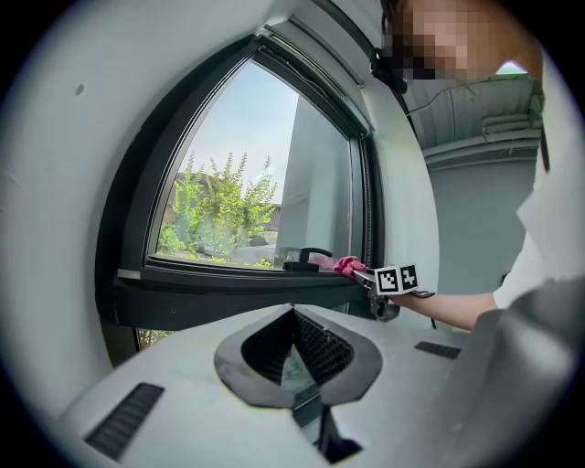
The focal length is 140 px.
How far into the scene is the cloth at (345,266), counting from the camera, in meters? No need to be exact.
0.45
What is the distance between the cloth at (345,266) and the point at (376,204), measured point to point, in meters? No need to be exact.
0.35
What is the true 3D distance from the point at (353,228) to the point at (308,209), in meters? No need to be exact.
0.26
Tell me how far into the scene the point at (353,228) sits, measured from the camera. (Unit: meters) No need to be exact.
0.60
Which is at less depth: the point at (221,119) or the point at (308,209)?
point at (221,119)
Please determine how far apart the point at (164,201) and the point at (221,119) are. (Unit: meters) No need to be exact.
0.26
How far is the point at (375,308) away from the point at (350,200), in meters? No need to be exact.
0.50
